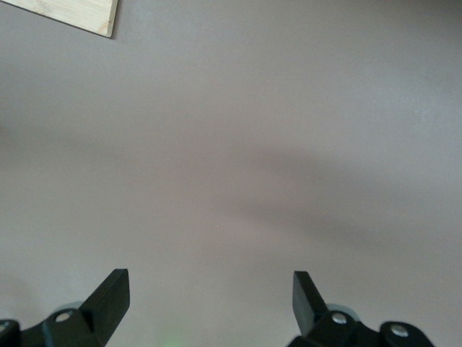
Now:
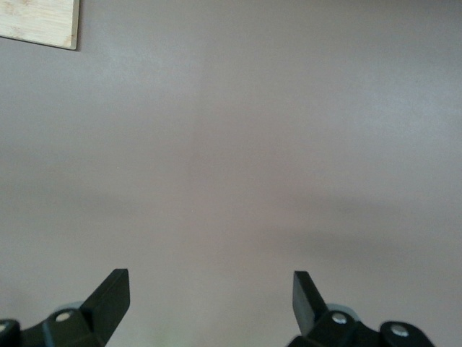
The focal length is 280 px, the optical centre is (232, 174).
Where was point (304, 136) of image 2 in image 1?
[346, 166]
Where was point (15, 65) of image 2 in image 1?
[37, 45]
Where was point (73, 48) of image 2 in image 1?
[109, 36]
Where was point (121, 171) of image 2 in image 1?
[147, 177]
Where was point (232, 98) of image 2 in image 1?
[279, 117]
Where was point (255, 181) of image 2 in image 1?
[287, 204]
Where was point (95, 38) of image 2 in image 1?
[135, 28]
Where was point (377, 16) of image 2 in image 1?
[451, 51]
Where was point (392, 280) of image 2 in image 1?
[399, 308]
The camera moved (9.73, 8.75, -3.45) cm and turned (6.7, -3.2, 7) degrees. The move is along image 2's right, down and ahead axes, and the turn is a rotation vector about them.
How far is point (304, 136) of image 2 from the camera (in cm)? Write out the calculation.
Match in image 1: (346, 166)
Lens distortion: small
With the camera's turn undone = (346, 166) rotated by (-6.7, 3.2, -7) degrees = (365, 184)
Shift in x = 365 − 304 = 61 px
Pixels from centre = 365 − 232 = 133 px
Depth = (focal length × move right − pixels from centre × move ahead) / shift = (280 × 9.73 − 133 × (-3.45)) / 61 = (2724.4 − (-458.85)) / 61 = 3183.25 / 61 = 52.2 cm
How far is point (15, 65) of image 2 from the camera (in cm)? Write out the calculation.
Match in image 1: (37, 45)
Lens distortion: small
With the camera's turn undone = (37, 45) rotated by (-6.7, 3.2, -7) degrees = (55, 108)
Shift in y = 108 − 65 = 43 px
Pixels from centre = 108 − 174 = -66 px
Depth = (focal length × move down − pixels from centre × move ahead) / shift = (280 × 8.75 − (-66) × (-3.45)) / 43 = (2450 − 227.7) / 43 = 2222.3 / 43 = 51.7 cm
